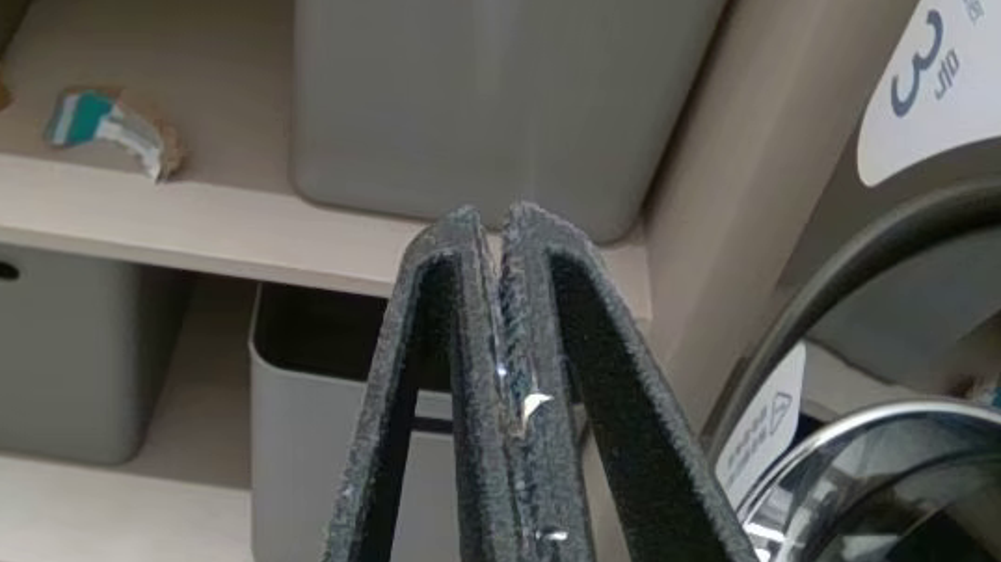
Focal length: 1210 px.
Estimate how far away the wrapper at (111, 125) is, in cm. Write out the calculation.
Physical size ≈ 9.1 cm
Edge pixels: (54, 105), (185, 153)
Size in pixels = √((185 − 54)² + (153 − 105)²) = 140 px
Distance from the camera = focal length × physical size / size in pixels = 1210 × 9.1 / 140 = 78.7 cm
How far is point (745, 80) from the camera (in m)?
0.61
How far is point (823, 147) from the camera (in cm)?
56.3
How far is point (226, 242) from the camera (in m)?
0.75
